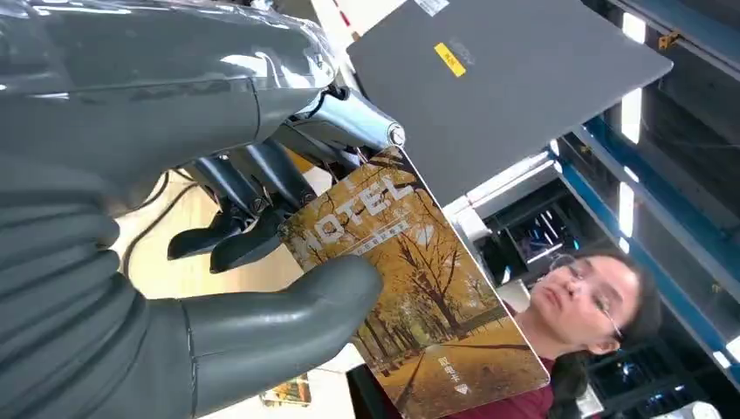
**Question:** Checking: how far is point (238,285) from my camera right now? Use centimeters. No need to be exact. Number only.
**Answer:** 49

